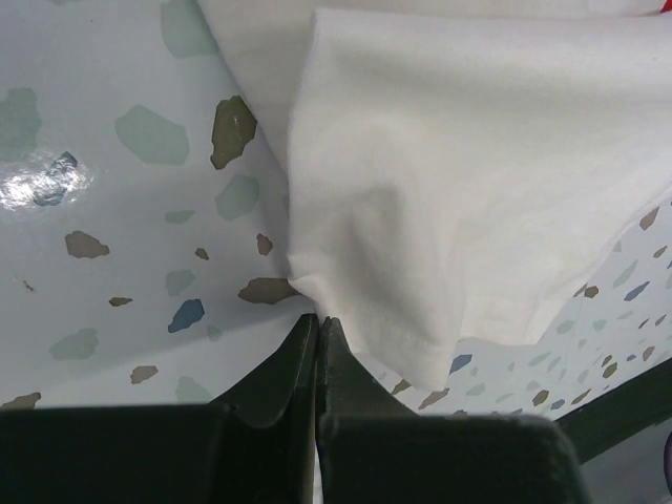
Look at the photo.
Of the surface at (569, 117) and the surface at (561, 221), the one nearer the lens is the surface at (569, 117).
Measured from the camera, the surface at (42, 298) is 11.8 cm away.
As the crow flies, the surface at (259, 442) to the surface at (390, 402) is 3.8 cm.
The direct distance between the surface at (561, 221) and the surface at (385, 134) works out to 9.8 cm.
